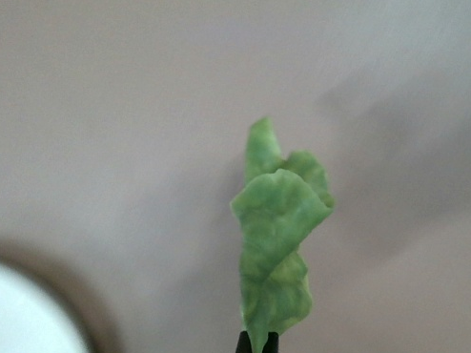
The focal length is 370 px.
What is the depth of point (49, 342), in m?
0.30
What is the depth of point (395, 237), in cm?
25.8
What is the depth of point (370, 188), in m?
0.25
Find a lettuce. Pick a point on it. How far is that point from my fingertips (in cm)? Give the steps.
Where the fingertips would meet: pixel (259, 349), depth ≈ 16.4 cm
Lettuce: pixel (284, 201), depth ≈ 13.9 cm
Ahead = object depth - fingertip depth = 13.9 - 16.4 = -2.5 cm
Right of the fingertips ≈ 1.1 cm
Down from the fingertips ≈ -6.5 cm
Distance = √(ahead² + right² + down²) = √((-2.5)² + 1.1² + (-6.5)²) = 7.1 cm
